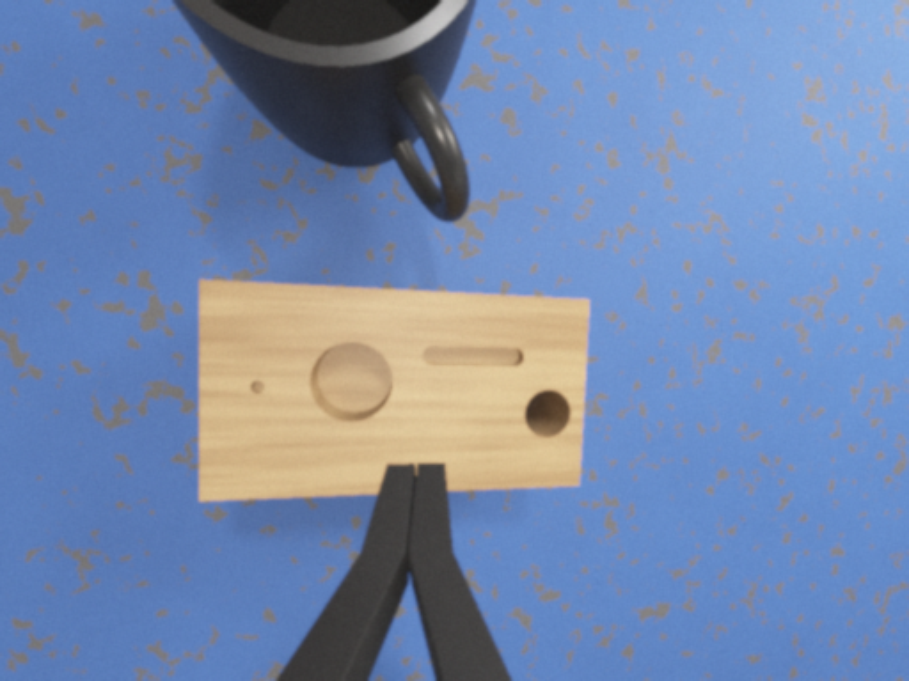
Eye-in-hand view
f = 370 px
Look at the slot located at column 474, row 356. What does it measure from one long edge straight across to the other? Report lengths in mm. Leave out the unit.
7

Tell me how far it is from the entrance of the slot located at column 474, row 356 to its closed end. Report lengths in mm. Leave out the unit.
6

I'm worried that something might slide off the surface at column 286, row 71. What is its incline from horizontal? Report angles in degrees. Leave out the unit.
90

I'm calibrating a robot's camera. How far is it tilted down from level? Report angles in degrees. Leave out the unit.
80

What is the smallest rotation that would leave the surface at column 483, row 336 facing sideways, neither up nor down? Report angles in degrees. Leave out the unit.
90

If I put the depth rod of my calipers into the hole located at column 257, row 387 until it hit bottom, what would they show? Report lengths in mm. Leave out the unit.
4

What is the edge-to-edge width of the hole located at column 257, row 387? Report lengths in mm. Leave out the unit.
4

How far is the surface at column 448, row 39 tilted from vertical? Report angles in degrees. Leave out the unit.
1

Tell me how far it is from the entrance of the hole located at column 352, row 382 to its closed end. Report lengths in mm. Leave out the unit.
13

